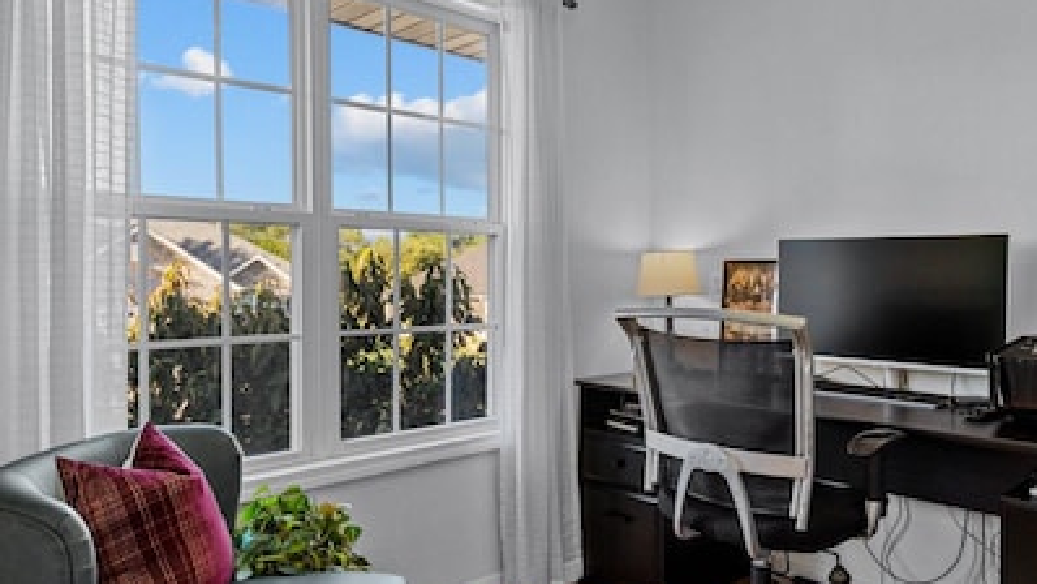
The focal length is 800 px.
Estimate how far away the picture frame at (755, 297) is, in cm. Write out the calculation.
Edge pixels: (749, 259), (749, 339)
Real size ≈ 32.9 cm
Apparent size = 339 - 259 = 80 px
Distance = focal length × real size / apparent size = 800 × 32.9 / 80 = 329.0 cm
